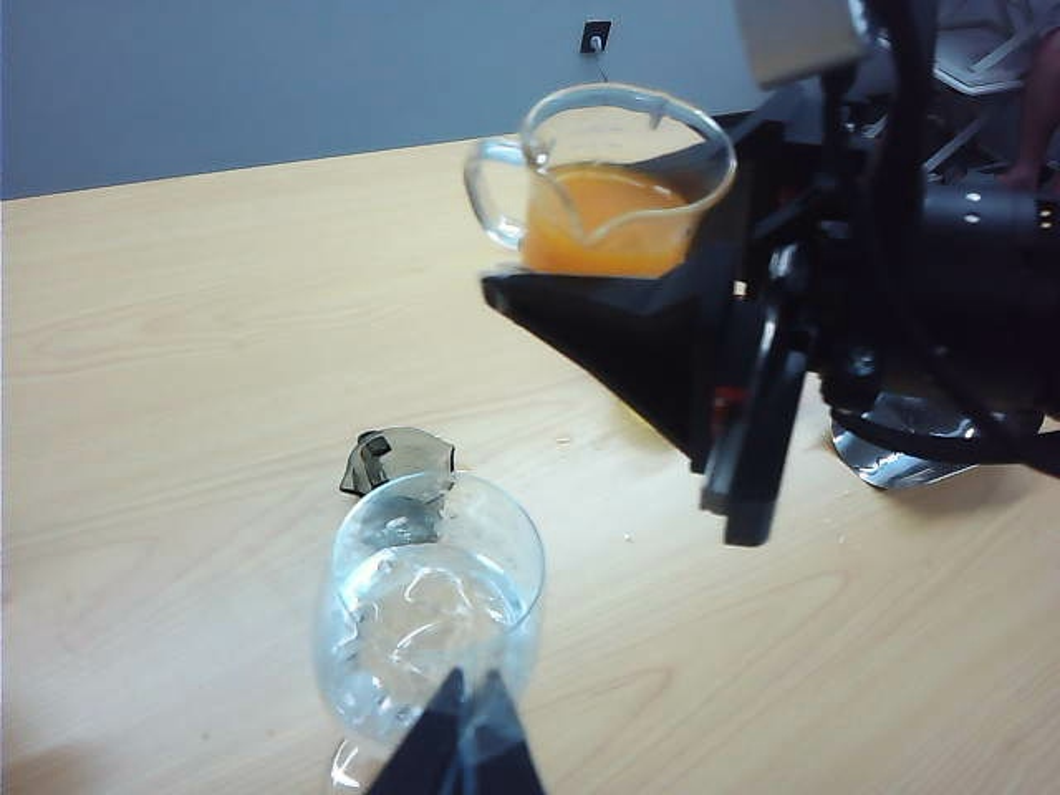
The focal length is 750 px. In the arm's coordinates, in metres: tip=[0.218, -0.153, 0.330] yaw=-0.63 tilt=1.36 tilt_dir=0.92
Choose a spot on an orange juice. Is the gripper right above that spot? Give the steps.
Orange juice: pixel (605, 224)
Spot straight below the gripper: below the image
Gap right in the image ≈ 0.024 m
Gap up in the image ≈ 0.140 m
Image right, in the arm's axes = (cos(yaw), sin(yaw)) = (cos(-0.63), sin(-0.63)) = (0.808, -0.589)
Image up, in the arm's axes = (-sin(yaw), cos(yaw)) = (0.589, 0.808)
Move = gap right · image right + gap up · image up = 0.024 · (0.808, -0.589) + 0.140 · (0.589, 0.808) = (0.102, 0.099) m
Target = tip + move = (0.218, -0.153) + (0.102, 0.099) = (0.320, -0.054) m
Length of the move = √(0.102² + 0.099²) = 0.142 m
Lined up (within 0.02 m)? 0.142 ≥ 0.02, so no
